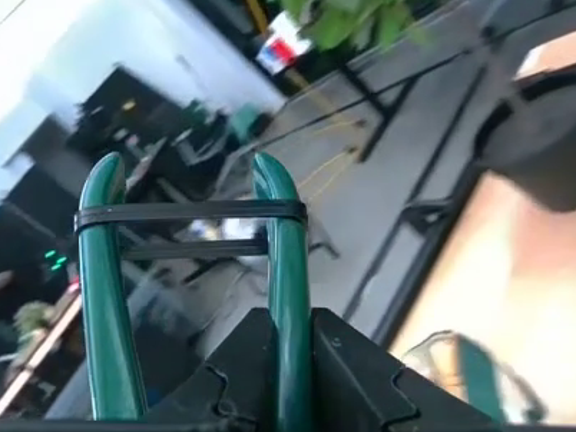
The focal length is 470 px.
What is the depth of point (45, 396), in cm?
277.4
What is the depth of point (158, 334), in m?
2.865
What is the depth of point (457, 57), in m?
2.748
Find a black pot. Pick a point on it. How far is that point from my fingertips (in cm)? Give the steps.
Where the fingertips would meet: pixel (286, 328), depth ≈ 11.0 cm
Black pot: pixel (546, 149), depth ≈ 41.3 cm
Forward = object depth − fingertip depth = 41.3 − 11.0 = 30.3 cm
Right of the fingertips ≈ 26.3 cm
Down from the fingertips ≈ -10.7 cm
Total distance = √(forward² + right² + down²) = √(30.3² + 26.3² + (-10.7)²) = 41.5 cm
